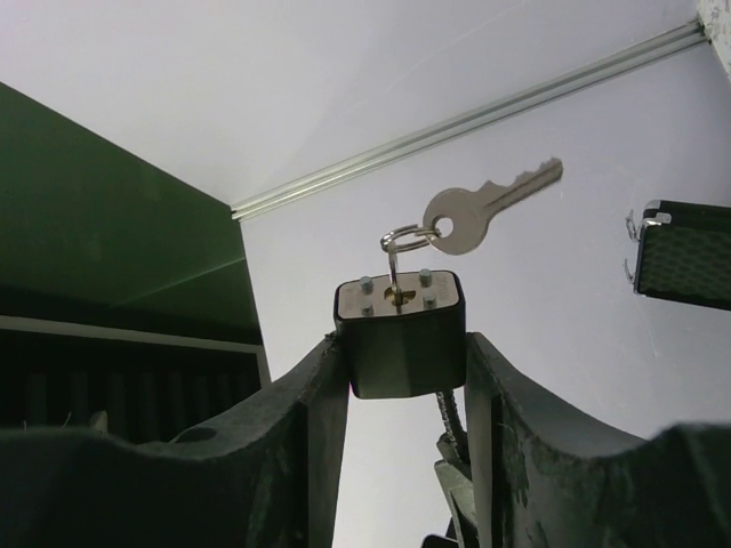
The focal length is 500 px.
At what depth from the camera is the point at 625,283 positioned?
0.77 m

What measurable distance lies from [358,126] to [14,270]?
135.2cm

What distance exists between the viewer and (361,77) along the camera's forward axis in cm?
78.4

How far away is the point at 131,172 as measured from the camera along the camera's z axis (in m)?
1.40

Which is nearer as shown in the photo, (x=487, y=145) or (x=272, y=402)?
(x=272, y=402)

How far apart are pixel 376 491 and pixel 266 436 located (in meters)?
0.88

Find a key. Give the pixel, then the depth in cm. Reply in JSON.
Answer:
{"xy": [392, 280], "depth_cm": 13.4}

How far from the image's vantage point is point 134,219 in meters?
1.57

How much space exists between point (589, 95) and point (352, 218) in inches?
19.62

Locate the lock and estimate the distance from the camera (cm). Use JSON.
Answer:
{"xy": [399, 329], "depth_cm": 12.8}

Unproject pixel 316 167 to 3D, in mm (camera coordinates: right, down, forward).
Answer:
(-96, -216, 1015)

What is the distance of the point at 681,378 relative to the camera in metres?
0.70

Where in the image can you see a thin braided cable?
(450, 414)

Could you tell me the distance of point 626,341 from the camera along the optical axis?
0.75 m

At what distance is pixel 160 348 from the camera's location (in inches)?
85.61

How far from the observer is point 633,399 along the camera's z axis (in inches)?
28.58

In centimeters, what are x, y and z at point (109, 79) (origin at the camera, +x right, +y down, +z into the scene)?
(-35.4, -27.0, 71.7)

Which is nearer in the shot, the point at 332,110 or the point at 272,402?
the point at 272,402

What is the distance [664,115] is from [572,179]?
0.597ft

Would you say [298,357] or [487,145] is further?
[298,357]
